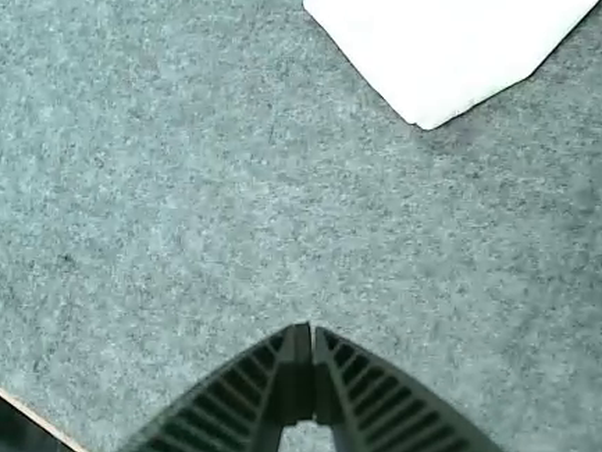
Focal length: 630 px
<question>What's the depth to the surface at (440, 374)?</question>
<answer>It's roughly 24.9 cm from the lens.</answer>
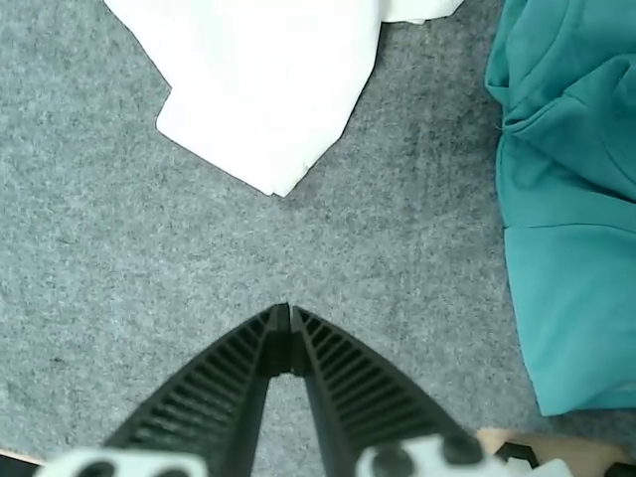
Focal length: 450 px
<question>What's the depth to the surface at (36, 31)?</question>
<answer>It's roughly 27.0 cm from the lens.</answer>
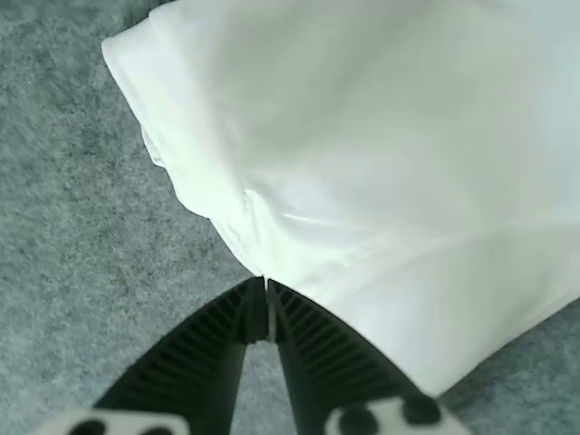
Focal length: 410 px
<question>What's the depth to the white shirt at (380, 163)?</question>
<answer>It's roughly 17.1 cm from the lens.</answer>
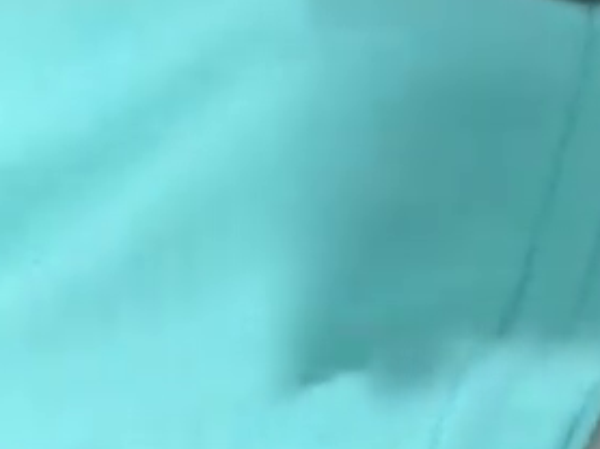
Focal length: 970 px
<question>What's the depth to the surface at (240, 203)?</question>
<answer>It's roughly 10.8 cm from the lens.</answer>
